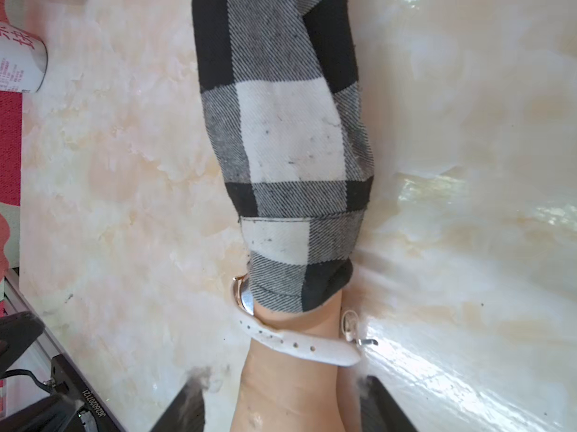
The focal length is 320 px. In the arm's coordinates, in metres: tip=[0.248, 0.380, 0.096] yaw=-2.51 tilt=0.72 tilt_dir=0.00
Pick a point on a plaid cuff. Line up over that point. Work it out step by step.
Plaid cuff: pixel (277, 68)
Spot straight below the gripper: (353, 335)
Offset right in the picture ≈ -0.020 m
Offset up in the picture ≈ 0.104 m
Picture right, in the arm's axes = (cos(yaw), sin(yaw)) = (cos(-2.51), sin(-2.51)) = (-0.807, -0.590)
Picture up, in the arm's axes = (-sin(yaw), cos(yaw)) = (0.590, -0.807)
Move = offset right × picture right + offset up × picture up = -0.020 × (-0.807, -0.590) + 0.104 × (0.590, -0.807) = (0.077, -0.072) m
Target = tip + move = (0.248, 0.380) + (0.077, -0.072) = (0.325, 0.308) m
Distance to move = √(0.077² + (-0.072)²) = 0.105 m
Lined up before the move (within 0.02 m)? 0.105 ≥ 0.02, so no
